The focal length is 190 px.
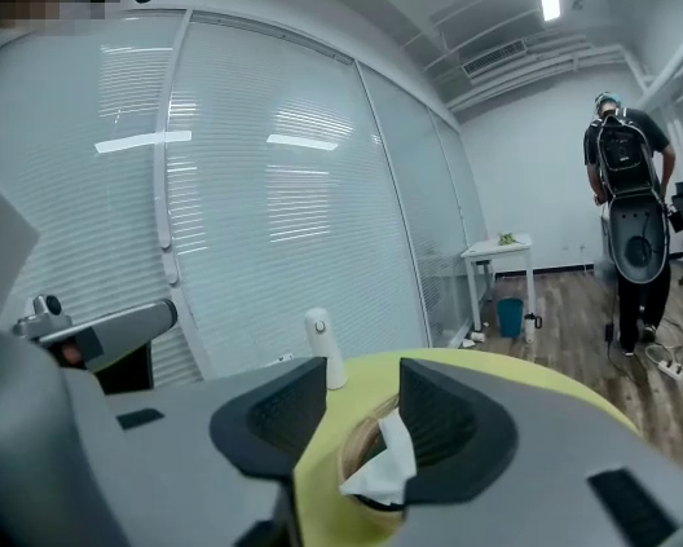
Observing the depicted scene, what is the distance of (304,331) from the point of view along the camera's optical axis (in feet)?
2.16

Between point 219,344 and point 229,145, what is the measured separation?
62.6cm

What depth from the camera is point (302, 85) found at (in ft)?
2.33

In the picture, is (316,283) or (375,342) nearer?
(316,283)

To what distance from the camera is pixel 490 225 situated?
2.10m

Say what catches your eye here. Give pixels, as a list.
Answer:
- person (652, 129)
- tissue (383, 462)

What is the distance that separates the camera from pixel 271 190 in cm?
62.6

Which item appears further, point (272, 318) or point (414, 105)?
point (414, 105)

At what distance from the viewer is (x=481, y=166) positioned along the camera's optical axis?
2013 millimetres

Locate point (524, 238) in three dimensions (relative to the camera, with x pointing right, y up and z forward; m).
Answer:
(1.508, 0.277, 1.207)

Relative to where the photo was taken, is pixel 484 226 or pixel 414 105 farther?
pixel 484 226

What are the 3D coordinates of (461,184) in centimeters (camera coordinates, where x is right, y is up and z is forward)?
(125.5, 94.4, 172.0)

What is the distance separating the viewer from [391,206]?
99.4cm

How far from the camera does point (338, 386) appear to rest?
42.1cm

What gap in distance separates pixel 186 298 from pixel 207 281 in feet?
0.24

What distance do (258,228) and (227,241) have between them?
10.5cm

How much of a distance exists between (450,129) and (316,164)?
90.36 inches

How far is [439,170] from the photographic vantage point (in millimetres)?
1424
